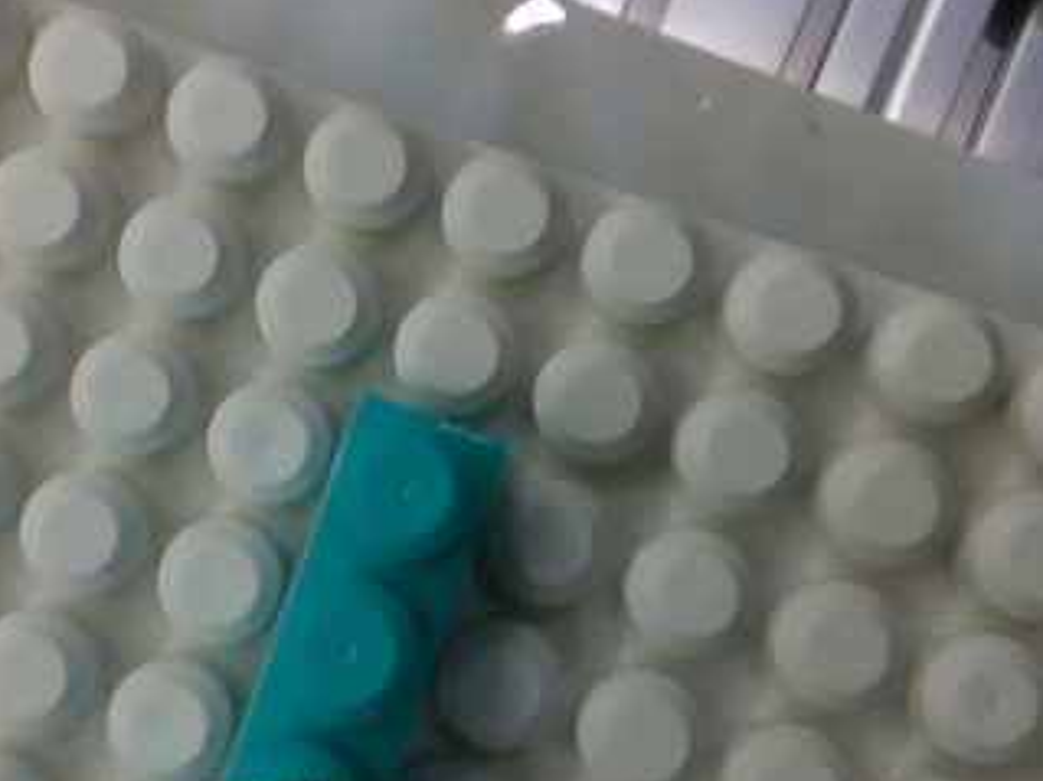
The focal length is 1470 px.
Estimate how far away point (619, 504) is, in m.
0.320
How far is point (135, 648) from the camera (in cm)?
32.7
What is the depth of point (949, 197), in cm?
35.2
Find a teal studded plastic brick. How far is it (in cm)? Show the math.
Location: (413, 475)
Opposite edges: (292, 588), (437, 638)
Apparent span = √((437 - 292)² + (638 - 588)²) = 153 px
Real span ≈ 3.1 cm
Depth = focal length · real span / apparent span = 1470 · 3.1 / 153 = 29.8 cm
